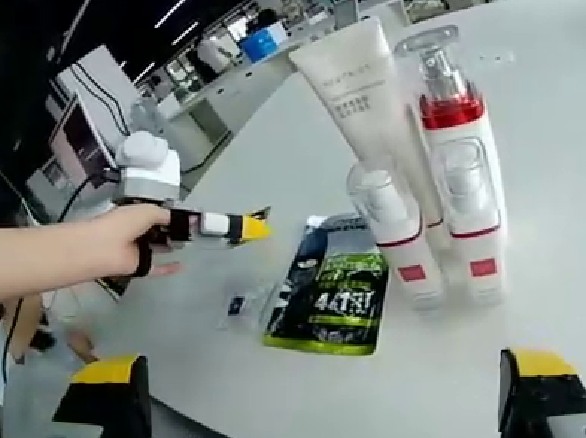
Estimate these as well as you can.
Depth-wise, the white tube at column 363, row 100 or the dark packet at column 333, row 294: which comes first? The white tube is nearer the lens.
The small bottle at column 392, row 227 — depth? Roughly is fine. Somewhere near 16 centimeters.
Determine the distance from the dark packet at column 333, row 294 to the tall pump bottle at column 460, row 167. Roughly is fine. Roughly 17 centimeters.
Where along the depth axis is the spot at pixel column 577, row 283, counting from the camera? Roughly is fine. 14 centimeters from the camera.
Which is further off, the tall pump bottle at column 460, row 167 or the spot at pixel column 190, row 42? Farther: the spot at pixel column 190, row 42
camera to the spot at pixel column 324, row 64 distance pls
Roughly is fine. Its depth is about 17 centimeters.
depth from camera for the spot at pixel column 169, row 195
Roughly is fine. 32 centimeters from the camera.
